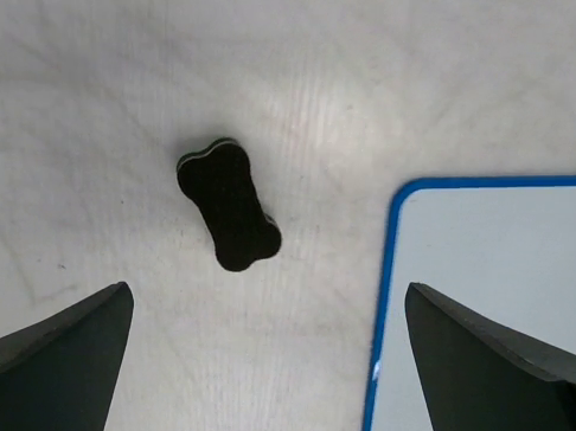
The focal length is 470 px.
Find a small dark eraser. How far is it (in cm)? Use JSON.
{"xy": [213, 173], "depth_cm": 24.1}
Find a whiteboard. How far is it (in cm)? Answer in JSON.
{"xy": [543, 255], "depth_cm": 31.6}
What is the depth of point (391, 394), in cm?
34.0
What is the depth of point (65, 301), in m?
0.271
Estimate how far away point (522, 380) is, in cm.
8.1
